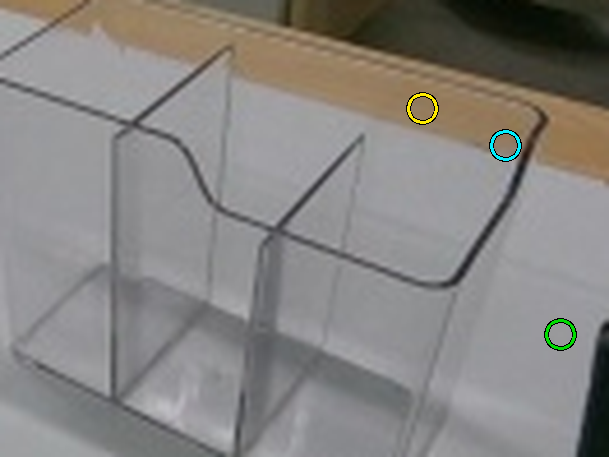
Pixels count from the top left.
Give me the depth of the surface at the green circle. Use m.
0.351 m
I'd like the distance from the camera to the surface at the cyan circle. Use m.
0.263 m
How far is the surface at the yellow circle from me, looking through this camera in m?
0.270 m
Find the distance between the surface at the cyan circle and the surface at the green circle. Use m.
0.108 m
